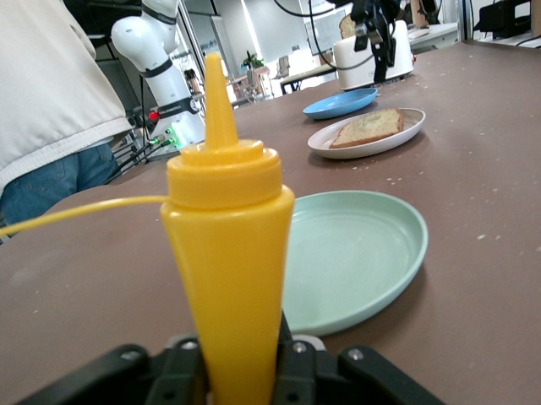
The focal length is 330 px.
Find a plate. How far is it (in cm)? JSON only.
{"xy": [359, 242], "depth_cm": 30.1}
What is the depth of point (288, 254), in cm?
32.2
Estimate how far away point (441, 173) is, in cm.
38.2
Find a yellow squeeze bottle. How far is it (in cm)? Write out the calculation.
Location: (226, 217)
Opposite edges: (164, 223), (288, 237)
Size in pixels = sqrt((288 - 164)^2 + (237 - 223)^2) = 125 px
Real size ≈ 3.7 cm
Distance from the camera = focal length * real size / size in pixels = 330 * 3.7 / 125 = 9.8 cm
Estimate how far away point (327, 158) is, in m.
0.559
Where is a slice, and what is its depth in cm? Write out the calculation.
Location: (376, 126)
Opposite edges: (337, 137), (402, 118)
Size in pixels = sqrt((402 - 337)^2 + (137 - 118)^2) = 68 px
Real size ≈ 11.0 cm
Distance from the camera = focal length * real size / size in pixels = 330 * 11.0 / 68 = 53.4 cm
